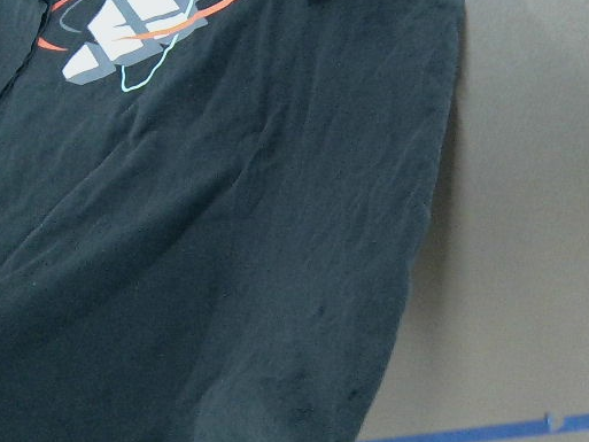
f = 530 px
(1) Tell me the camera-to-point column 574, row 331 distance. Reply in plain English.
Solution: The camera is separated from point column 574, row 331 by 0.337m.
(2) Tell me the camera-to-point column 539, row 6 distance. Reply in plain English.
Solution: The camera is separated from point column 539, row 6 by 0.365m.
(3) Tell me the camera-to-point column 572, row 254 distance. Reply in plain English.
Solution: The camera is separated from point column 572, row 254 by 0.341m.
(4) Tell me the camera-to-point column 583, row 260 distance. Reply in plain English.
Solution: The camera is separated from point column 583, row 260 by 0.339m.
